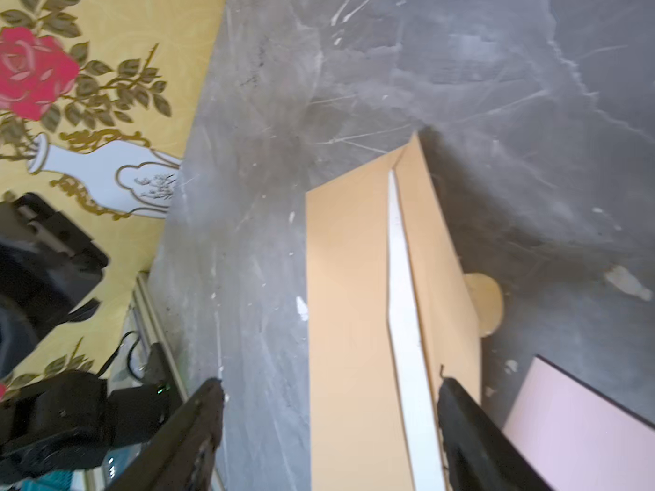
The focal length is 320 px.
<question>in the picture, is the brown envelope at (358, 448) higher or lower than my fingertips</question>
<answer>lower</answer>
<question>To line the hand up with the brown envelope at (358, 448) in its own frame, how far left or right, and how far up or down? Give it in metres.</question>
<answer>0.022 to the right, 0.131 down</answer>
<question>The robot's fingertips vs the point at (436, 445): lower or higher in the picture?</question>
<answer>higher</answer>
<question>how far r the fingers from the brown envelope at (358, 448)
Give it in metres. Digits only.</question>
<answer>0.145</answer>
